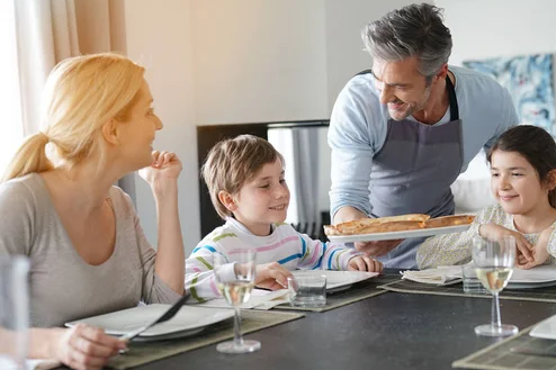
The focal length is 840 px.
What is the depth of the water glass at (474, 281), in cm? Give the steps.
Edges: (465, 264), (482, 296)
Real span ≈ 8.3 cm
Span in the image = √((482 - 465)² + (296 - 264)²) = 36 px
Depth = focal length × real span / span in the image = 840 × 8.3 / 36 = 193.7 cm
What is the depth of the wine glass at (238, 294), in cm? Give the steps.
Edges: (243, 251), (249, 353)
Real span ≈ 17.7 cm
Span in the image = √((249 - 243)² + (353 - 251)²) = 102 px
Depth = focal length × real span / span in the image = 840 × 17.7 / 102 = 145.8 cm
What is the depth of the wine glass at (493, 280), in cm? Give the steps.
Edges: (493, 238), (496, 336)
Real span ≈ 17.8 cm
Span in the image = √((496 - 493)² + (336 - 238)²) = 98 px
Depth = focal length × real span / span in the image = 840 × 17.8 / 98 = 152.6 cm
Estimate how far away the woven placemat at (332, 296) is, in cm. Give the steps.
Edges: (282, 310), (399, 275)
Real span ≈ 28.7 cm
Span in the image = √((399 - 282)² + (310 - 275)²) = 122 px
Depth = focal length × real span / span in the image = 840 × 28.7 / 122 = 197.6 cm
